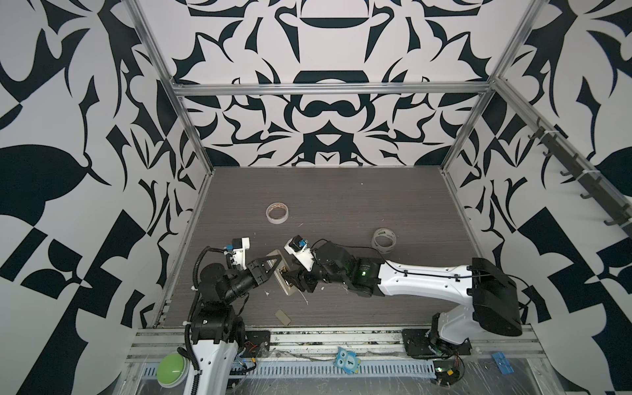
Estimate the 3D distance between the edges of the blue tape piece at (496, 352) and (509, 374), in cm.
5.4
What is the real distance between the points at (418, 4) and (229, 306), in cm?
100.2
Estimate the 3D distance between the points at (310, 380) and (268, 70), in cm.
100.8
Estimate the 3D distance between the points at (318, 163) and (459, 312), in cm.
87.4
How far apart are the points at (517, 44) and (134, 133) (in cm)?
125.5
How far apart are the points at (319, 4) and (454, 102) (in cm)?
64.9
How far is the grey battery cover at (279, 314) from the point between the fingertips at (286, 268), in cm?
19.5
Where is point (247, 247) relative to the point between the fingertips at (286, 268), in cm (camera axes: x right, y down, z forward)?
-10.9, -6.8, -2.4
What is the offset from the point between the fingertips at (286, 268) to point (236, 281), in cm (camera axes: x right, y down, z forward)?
-12.1, 0.8, -8.2
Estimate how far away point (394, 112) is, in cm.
105.6
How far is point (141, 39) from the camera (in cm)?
79.9
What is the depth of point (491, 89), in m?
0.924
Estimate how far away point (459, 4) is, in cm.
75.8
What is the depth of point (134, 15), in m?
0.745
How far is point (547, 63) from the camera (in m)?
0.727
